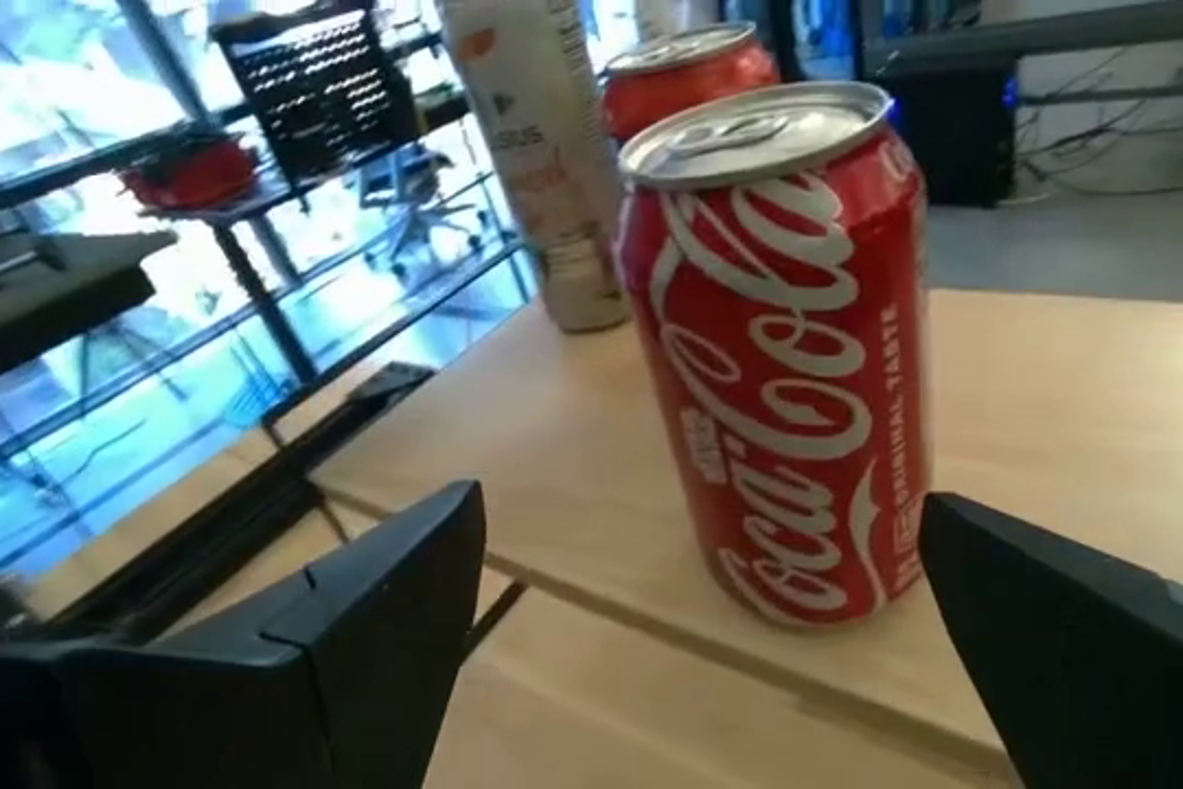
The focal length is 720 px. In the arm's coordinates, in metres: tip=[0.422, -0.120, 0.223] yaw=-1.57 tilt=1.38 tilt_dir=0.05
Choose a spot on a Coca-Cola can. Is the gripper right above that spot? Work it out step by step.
Coca-Cola can: at (783, 349)
Where the gripper would land: below the picture
Offset right in the picture ~ 0.016 m
Offset up in the picture ~ 0.038 m
Picture right, in the arm's axes = (cos(yaw), sin(yaw)) = (cos(-1.57), sin(-1.57)) = (0.001, -1.000)
Picture up, in the arm's axes = (-sin(yaw), cos(yaw)) = (1.000, 0.001)
Move = offset right * picture right + offset up * picture up = 0.016 * (0.001, -1.000) + 0.038 * (1.000, 0.001) = (0.038, -0.016) m
Target = tip + move = (0.422, -0.120) + (0.038, -0.016) = (0.460, -0.136) m
Length of the move = sqrt(0.038**2 + (-0.016)**2) = 0.041 m
Lined up (within 0.02 m)? 0.041 >= 0.02, so no
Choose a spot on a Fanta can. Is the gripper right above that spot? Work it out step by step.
Fanta can: at (684, 62)
Where the gripper would land: below the picture
Offset right in the picture ~ 0.010 m
Offset up in the picture ~ 0.169 m
Picture right, in the arm's axes = (cos(yaw), sin(yaw)) = (cos(-1.57), sin(-1.57)) = (0.001, -1.000)
Picture up, in the arm's axes = (-sin(yaw), cos(yaw)) = (1.000, 0.001)
Move = offset right * picture right + offset up * picture up = 0.010 * (0.001, -1.000) + 0.169 * (1.000, 0.001) = (0.169, -0.010) m
Target = tip + move = (0.422, -0.120) + (0.169, -0.010) = (0.591, -0.130) m
Length of the move = sqrt(0.169**2 + (-0.010)**2) = 0.169 m
Lined up (within 0.02 m)? 0.169 >= 0.02, so no
